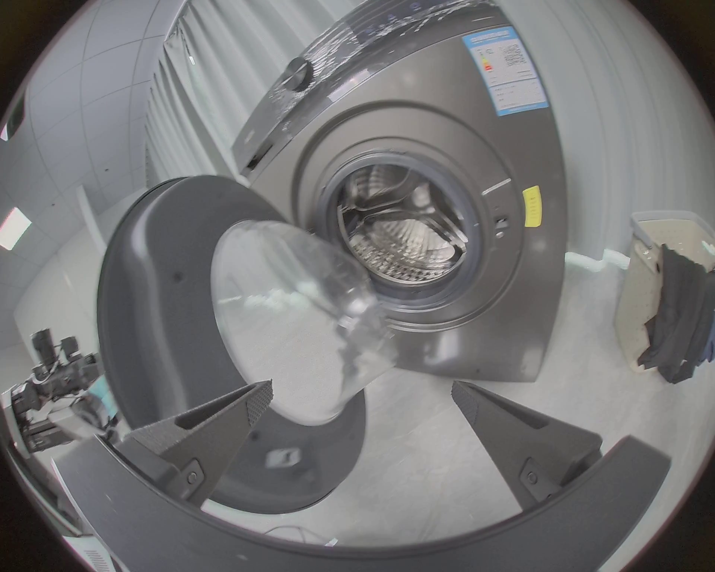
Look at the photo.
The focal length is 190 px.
Given the spot at pixel (x=392, y=457) and the spot at pixel (x=515, y=224), return the one closer to the camera.
Answer:
The spot at pixel (x=515, y=224).
How far away from the viewer does the spot at pixel (x=496, y=345) sit?
Answer:
346 mm.
Which one is closer up, the spot at pixel (x=343, y=149) or the spot at pixel (x=380, y=218)?
Answer:
The spot at pixel (x=343, y=149).
Tell me the distance from the viewpoint to the spot at pixel (x=415, y=214).
Answer:
573 mm.
